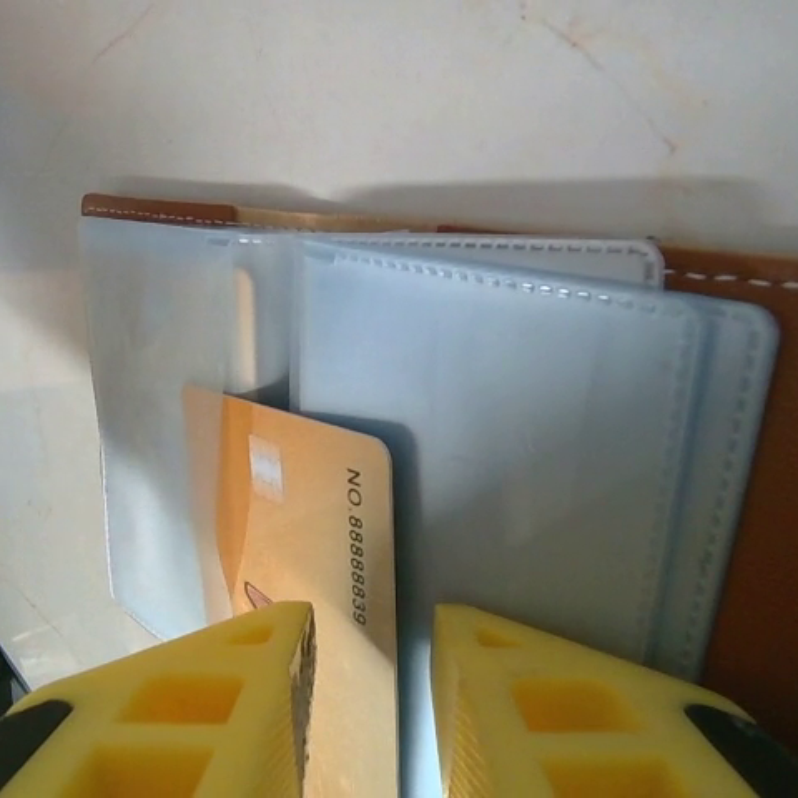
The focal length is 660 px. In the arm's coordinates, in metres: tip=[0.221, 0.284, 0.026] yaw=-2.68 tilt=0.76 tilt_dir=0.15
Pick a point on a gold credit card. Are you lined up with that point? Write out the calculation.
Gold credit card: pixel (311, 514)
Going straight down, the gripper lands at: (386, 625)
Error right in the image ≈ -0.015 m
Error up in the image ≈ 0.012 m
Image right, in the arm's axes = (cos(yaw), sin(yaw)) = (cos(-2.68), sin(-2.68)) = (-0.895, -0.445)
Image up, in the arm's axes = (-sin(yaw), cos(yaw)) = (0.445, -0.895)
Move = error right × image right + error up × image up = -0.015 × (-0.895, -0.445) + 0.012 × (0.445, -0.895) = (0.019, -0.004) m
Goal = tip + move = (0.221, 0.284) + (0.019, -0.004) = (0.240, 0.280) m
Distance to move = √(0.019² + (-0.004)²) = 0.019 m
Lined up (within 0.02 m)? 0.019 < 0.02, so yes
